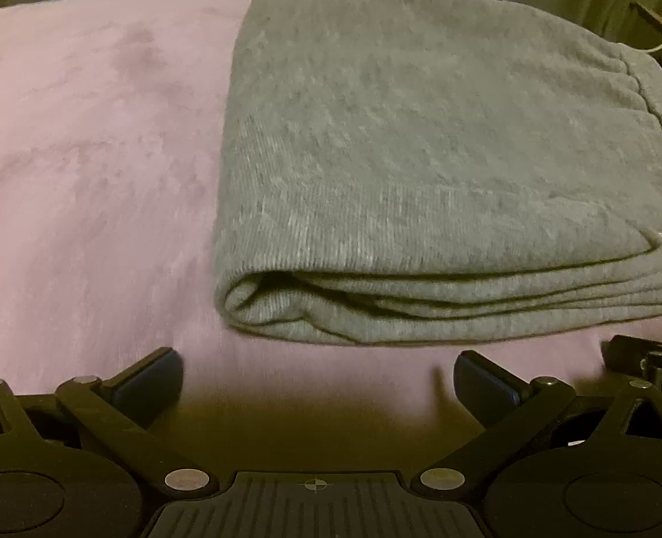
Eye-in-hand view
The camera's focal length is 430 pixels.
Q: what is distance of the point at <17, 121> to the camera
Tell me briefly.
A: Roughly 18.6 centimetres.
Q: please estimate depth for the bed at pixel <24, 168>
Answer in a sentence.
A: It's about 17.1 centimetres away.
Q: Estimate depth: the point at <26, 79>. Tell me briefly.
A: Approximately 20.8 centimetres.
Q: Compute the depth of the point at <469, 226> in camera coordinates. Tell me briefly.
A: About 13.5 centimetres from the camera.
